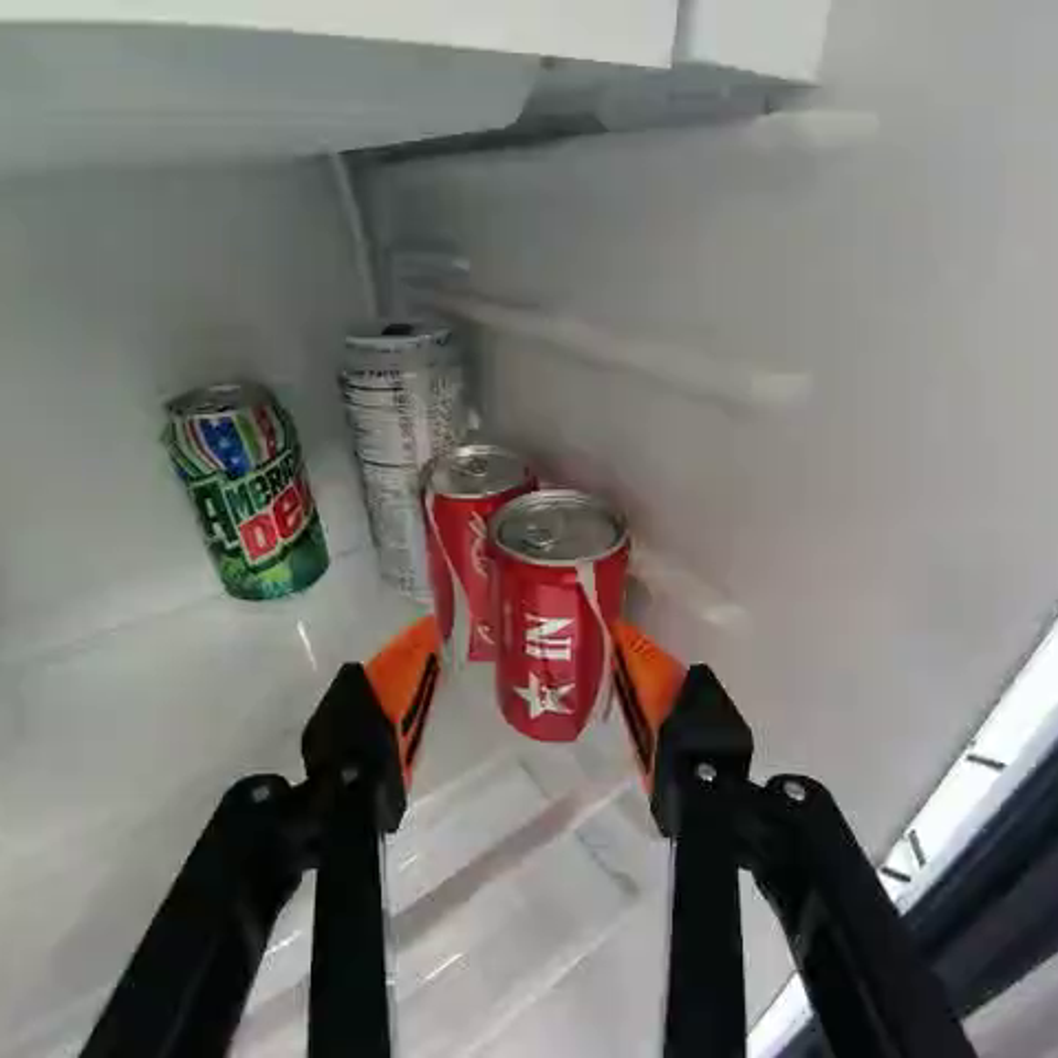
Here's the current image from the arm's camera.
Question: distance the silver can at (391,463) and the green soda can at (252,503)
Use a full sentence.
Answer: Measured point to point, the silver can at (391,463) and the green soda can at (252,503) are 8.5 cm apart.

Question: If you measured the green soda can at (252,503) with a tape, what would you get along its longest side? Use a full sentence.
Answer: The longest measurement of the green soda can at (252,503) is around 12.7 cm.

